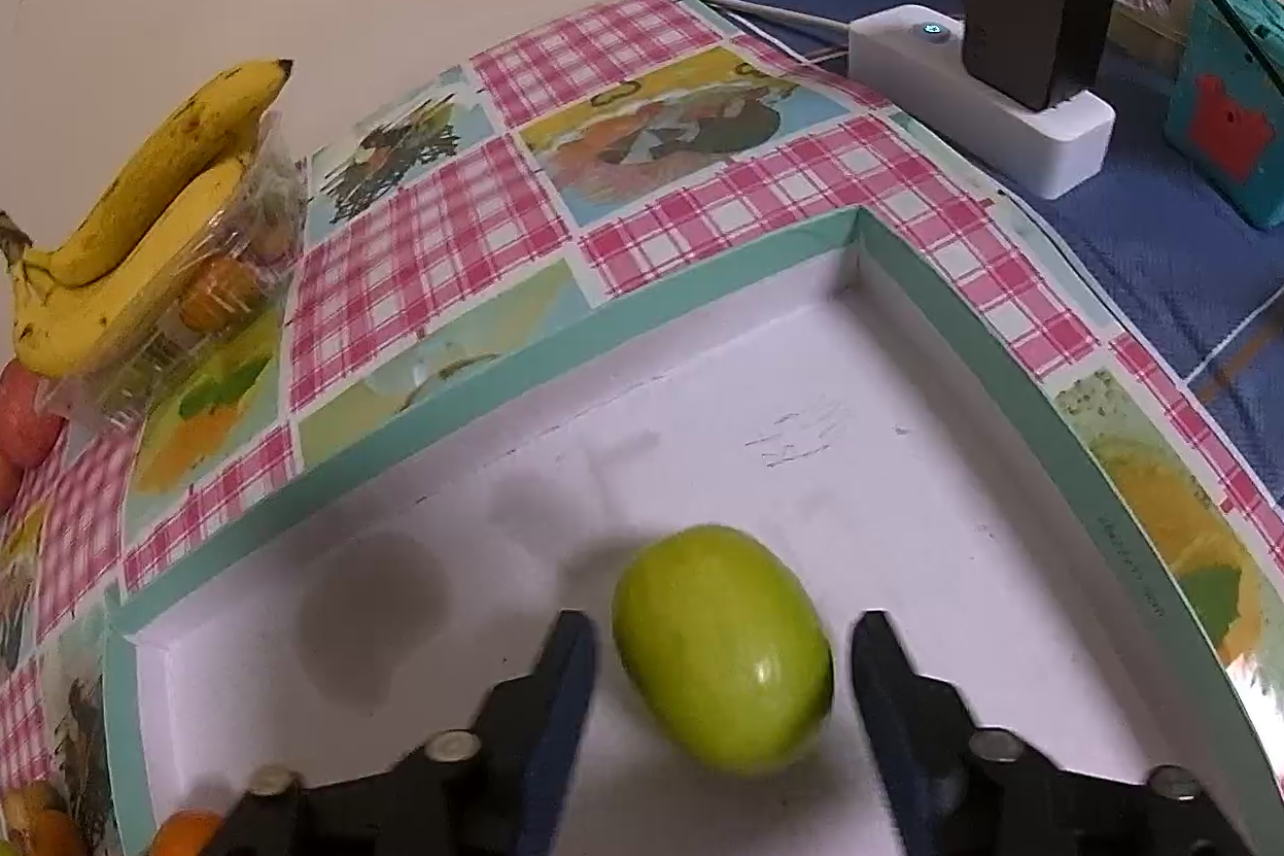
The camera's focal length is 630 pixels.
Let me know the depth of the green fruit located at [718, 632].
The depth is 10.6 centimetres.
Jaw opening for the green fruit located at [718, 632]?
3.6 centimetres wide.
